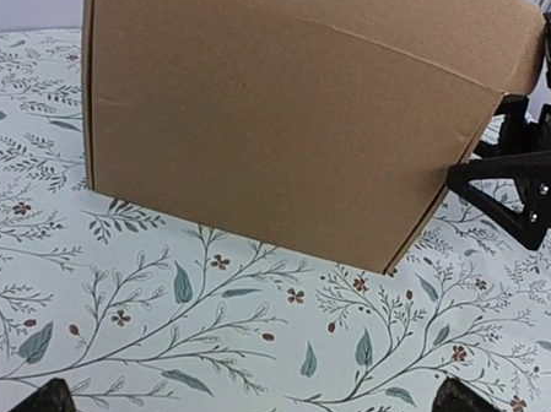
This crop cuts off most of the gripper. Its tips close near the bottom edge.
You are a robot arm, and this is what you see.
### Is the cardboard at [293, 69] within a radius of 30 cm around the gripper fingertips?
A) Yes
B) No
A) Yes

